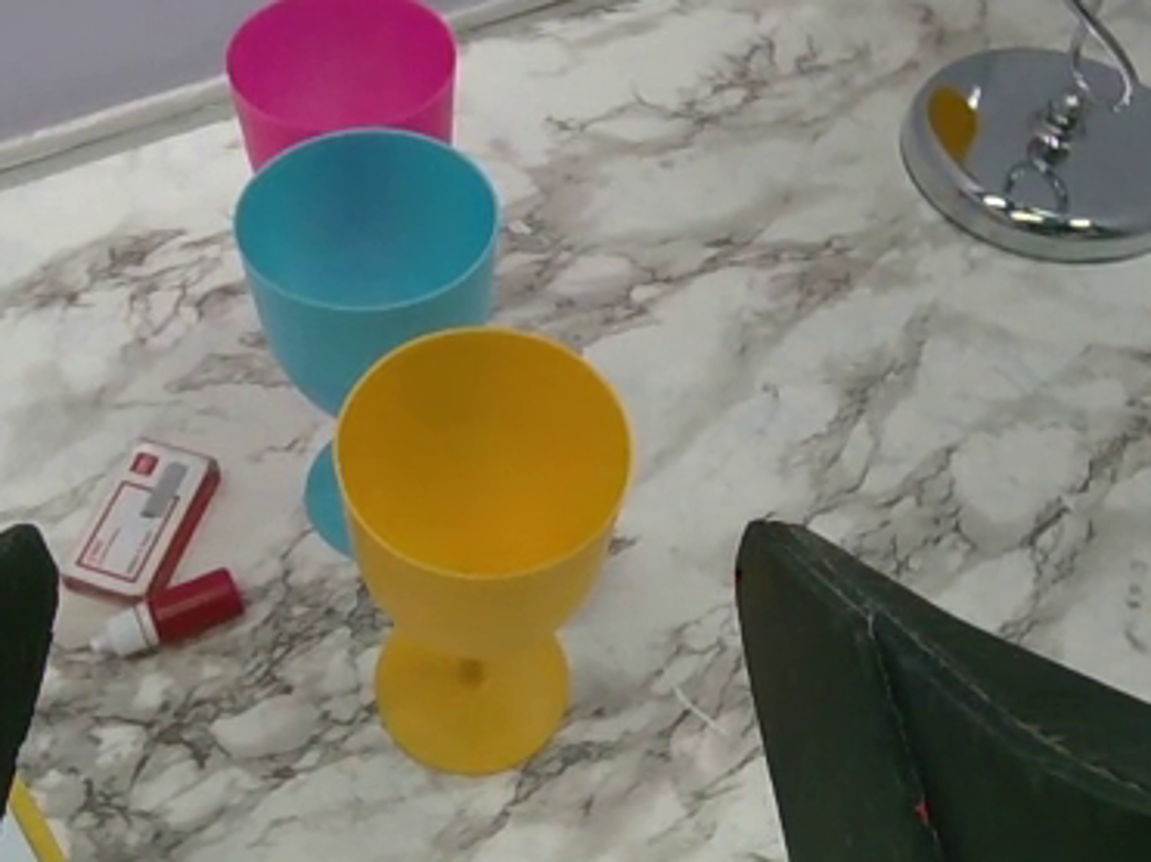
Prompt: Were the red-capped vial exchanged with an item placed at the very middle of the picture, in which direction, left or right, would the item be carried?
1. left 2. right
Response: 1

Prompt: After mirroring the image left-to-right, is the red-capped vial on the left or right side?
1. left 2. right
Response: 2

